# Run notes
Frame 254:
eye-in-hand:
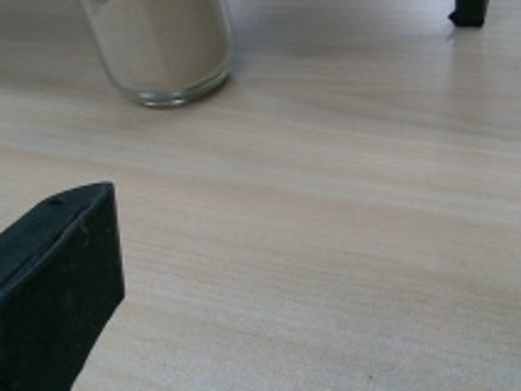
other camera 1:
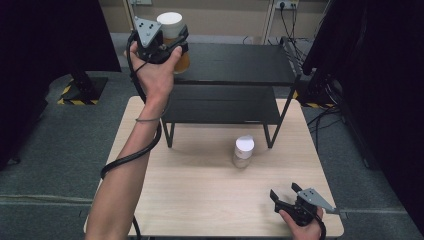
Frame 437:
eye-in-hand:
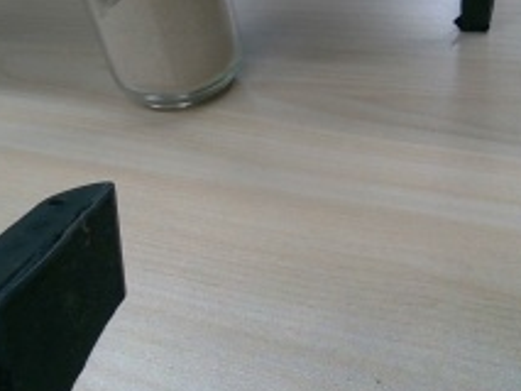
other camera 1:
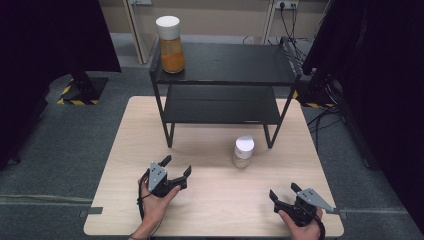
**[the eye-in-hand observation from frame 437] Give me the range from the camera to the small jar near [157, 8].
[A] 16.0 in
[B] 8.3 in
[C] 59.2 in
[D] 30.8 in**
B

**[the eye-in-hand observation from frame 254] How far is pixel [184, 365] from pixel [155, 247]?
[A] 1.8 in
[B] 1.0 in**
A

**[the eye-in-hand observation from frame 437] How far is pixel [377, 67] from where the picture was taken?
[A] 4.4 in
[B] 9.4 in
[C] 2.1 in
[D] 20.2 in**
B

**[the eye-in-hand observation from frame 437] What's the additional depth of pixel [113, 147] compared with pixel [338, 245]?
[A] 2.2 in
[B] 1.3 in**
A

